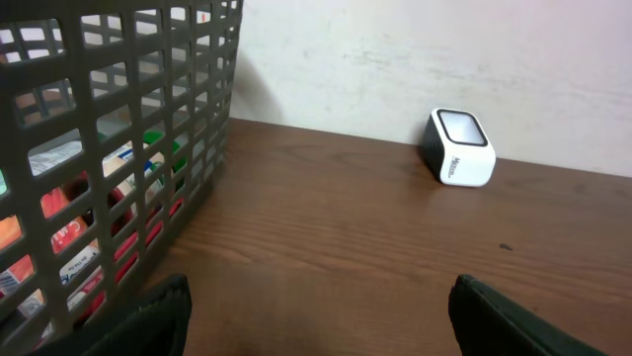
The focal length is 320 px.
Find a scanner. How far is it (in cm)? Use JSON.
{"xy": [461, 146], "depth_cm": 48.7}
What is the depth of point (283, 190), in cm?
42.4
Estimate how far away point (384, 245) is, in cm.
36.3
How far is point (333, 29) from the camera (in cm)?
52.6
